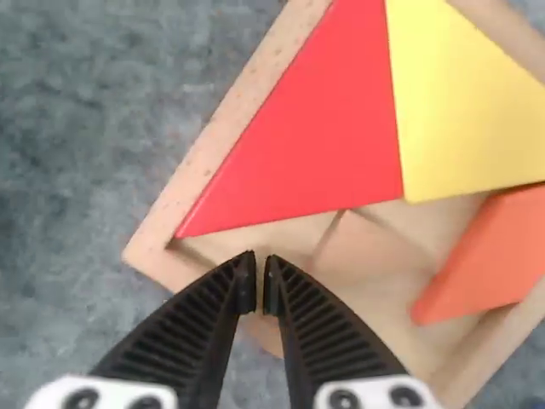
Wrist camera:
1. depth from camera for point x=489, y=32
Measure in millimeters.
about 104 millimeters
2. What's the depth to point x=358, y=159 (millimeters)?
about 109 millimeters
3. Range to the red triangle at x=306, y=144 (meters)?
about 0.108 meters
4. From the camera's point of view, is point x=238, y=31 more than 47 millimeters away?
yes
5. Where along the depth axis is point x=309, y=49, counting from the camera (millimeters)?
about 105 millimeters
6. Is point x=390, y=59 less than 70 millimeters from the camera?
no
